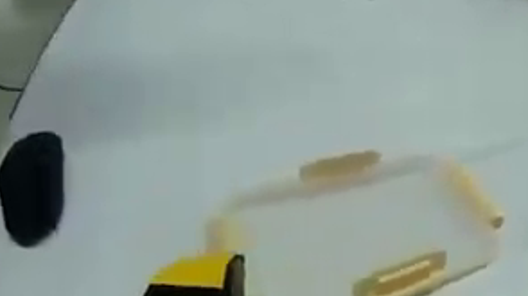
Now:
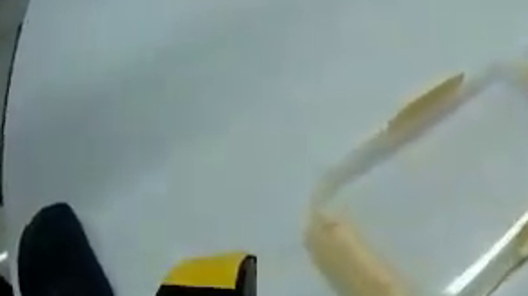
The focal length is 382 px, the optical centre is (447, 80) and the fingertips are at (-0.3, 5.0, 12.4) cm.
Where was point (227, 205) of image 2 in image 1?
[164, 188]
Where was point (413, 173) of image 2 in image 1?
[308, 217]
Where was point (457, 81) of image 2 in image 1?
[371, 157]
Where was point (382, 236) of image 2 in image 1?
[259, 252]
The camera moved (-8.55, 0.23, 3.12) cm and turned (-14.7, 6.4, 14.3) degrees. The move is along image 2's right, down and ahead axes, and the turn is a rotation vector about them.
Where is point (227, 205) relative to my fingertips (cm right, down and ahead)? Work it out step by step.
Match in image 1: (164, 188)
Lens distortion: too large to triangulate
Depth ≈ 18.3 cm
Right of the camera ≈ -12.5 cm
Down from the camera ≈ 7.1 cm
From the fingertips = (right, down, depth) − fingertips = (-12.5, 7.1, 18.3) − (-0.3, 5.0, 12.4) = (-12.2, 2.1, 5.9) cm
Between the fingers? no
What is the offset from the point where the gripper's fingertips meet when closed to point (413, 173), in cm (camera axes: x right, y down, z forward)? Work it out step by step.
Match in image 1: (308, 217)
Lens distortion: too large to triangulate
Depth ≈ 21.8 cm
Right of the camera = (x − centre x) × depth / focal length = (413 − 447) × 21.8 / 382 = -1.9 cm
Down from the camera = (y − centre y) × depth / focal length = (173 − 80) × 21.8 / 382 = 5.3 cm
From the fingertips = (right, down, depth) − fingertips = (-1.9, 5.3, 21.8) − (-0.3, 5.0, 12.4) = (-1.6, 0.3, 9.4) cm
Between the fingers? no
